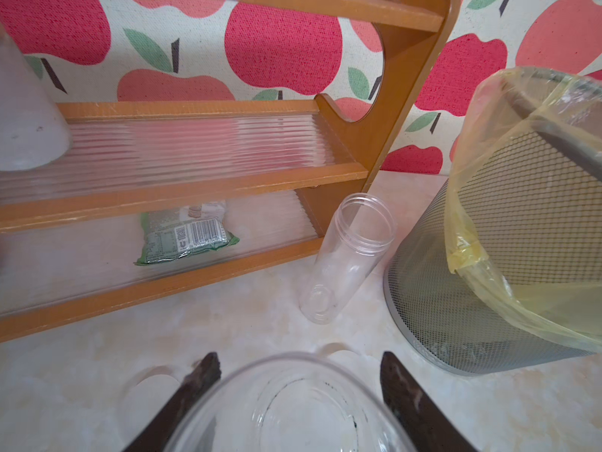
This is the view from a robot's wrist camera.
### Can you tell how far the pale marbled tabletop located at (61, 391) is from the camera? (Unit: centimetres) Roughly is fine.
24 centimetres

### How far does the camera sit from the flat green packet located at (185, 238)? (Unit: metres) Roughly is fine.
0.32 metres

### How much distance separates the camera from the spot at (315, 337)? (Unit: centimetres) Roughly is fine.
32 centimetres

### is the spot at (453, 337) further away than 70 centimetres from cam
No

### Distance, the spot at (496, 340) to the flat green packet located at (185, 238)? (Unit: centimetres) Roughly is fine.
36 centimetres

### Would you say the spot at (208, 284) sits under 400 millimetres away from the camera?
Yes

